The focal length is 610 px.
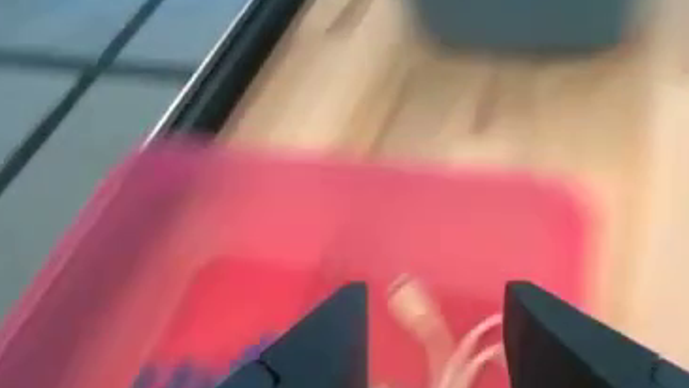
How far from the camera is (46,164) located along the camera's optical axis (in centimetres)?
173.6

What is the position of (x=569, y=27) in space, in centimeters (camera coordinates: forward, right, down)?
(30.2, 11.4, -8.4)

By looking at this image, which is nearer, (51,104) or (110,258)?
(110,258)

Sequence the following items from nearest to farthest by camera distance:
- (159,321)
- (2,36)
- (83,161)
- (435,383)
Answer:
1. (435,383)
2. (159,321)
3. (83,161)
4. (2,36)

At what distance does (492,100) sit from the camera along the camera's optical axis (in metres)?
0.317

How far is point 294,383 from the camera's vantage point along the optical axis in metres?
0.069

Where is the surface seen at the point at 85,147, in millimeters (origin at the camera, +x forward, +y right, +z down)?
(1751, -718, -128)

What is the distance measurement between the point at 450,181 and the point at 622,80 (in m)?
0.152

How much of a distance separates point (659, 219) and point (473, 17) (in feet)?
0.461

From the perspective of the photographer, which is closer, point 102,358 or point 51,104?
point 102,358

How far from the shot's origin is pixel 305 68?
1.236 feet

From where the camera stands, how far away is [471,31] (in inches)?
12.86

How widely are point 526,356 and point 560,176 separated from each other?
19.9 centimetres

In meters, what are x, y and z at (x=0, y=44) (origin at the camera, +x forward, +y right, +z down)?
(2.284, -1.235, -0.539)

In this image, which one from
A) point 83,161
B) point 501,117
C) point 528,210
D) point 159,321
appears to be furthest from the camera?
point 83,161

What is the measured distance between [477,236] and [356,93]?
15.3 centimetres

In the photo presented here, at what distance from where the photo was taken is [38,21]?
233.1 centimetres

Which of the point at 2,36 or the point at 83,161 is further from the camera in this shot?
the point at 2,36

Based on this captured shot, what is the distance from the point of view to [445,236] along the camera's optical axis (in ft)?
0.750

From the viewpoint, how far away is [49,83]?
1994mm

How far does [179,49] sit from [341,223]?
190.8cm

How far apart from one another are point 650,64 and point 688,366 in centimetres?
16.4

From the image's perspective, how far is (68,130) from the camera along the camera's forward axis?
182.6 cm
